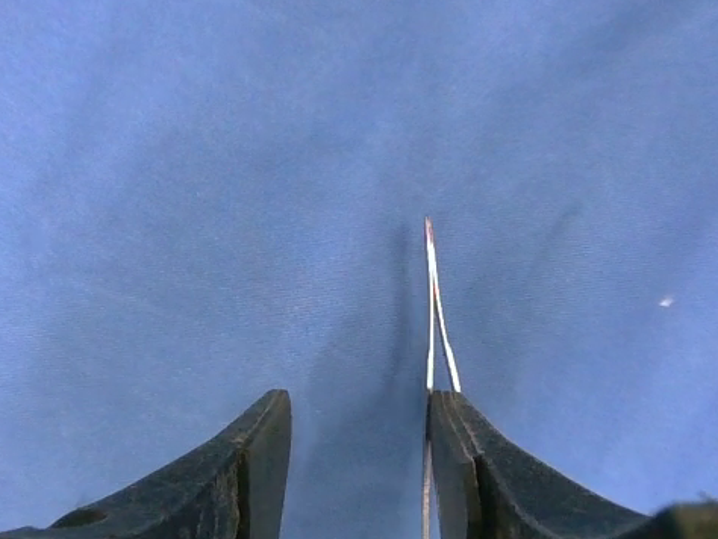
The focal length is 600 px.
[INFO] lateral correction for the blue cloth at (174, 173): left
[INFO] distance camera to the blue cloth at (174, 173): 6.4 inches
